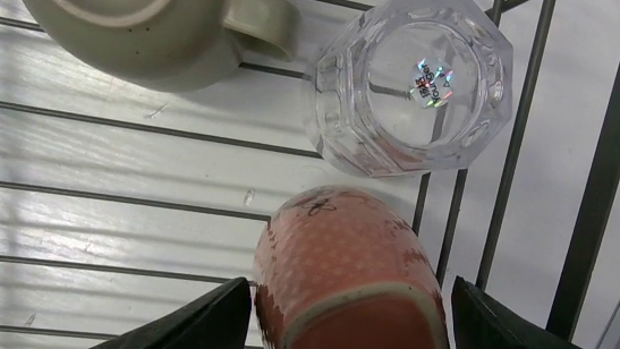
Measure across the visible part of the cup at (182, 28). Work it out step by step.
True span ~ 7.0 cm
Edges: (43, 28), (296, 28)
Apparent span = 296 - 43 = 253 px
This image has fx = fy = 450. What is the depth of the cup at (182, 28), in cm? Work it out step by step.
Depth = focal length * true span / apparent span = 450 * 7.0 / 253 = 12.5 cm
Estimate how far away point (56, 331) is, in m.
0.206
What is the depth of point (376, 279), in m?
0.110
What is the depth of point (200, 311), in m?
0.112
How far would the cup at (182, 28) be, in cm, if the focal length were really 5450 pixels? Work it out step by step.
Depth = focal length * true span / apparent span = 5450 * 7.0 / 253 = 150.8 cm
